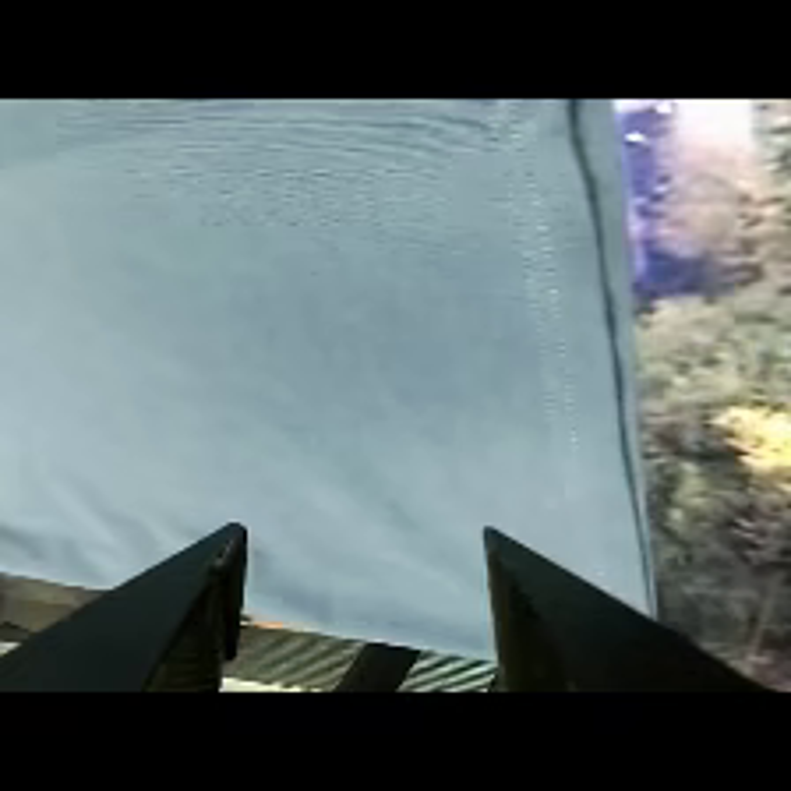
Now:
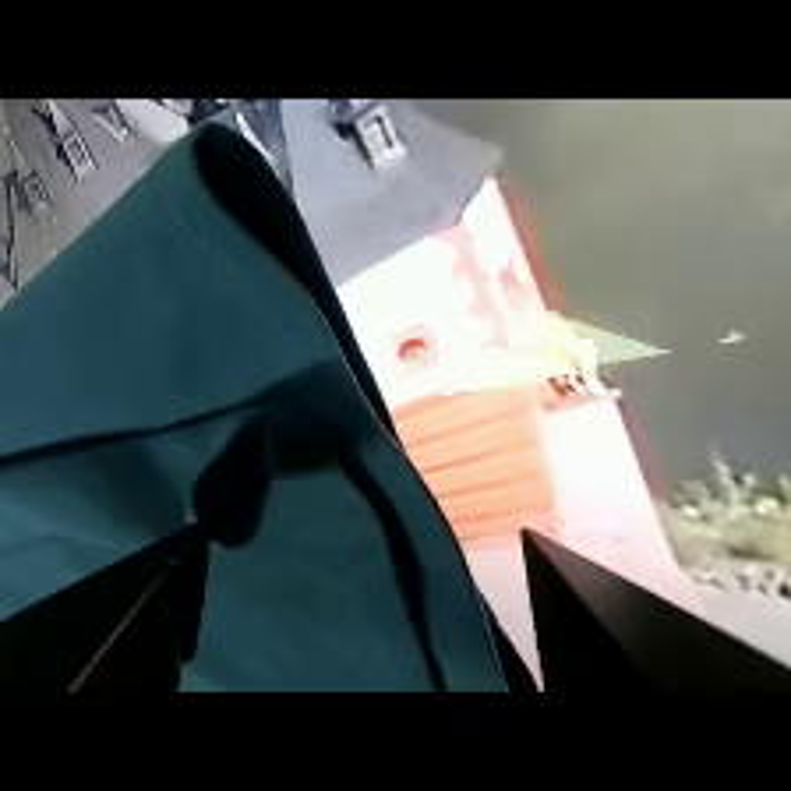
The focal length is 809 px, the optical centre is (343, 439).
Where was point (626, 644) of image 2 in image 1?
on the gripper
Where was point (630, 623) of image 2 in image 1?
on the gripper
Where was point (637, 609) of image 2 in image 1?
on the gripper
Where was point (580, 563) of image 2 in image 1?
on the gripper
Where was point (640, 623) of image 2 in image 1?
on the gripper
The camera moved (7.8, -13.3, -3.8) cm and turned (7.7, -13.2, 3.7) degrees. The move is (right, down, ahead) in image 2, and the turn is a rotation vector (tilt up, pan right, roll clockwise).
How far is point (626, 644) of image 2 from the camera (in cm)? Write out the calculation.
Same point in image 1: it moves with the camera, so can't triangulate
Depth by eye ≈ 11.5 cm
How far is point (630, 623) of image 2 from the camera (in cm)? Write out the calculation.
Same point in image 1: it moves with the camera, so can't triangulate
Depth by eye ≈ 11.9 cm
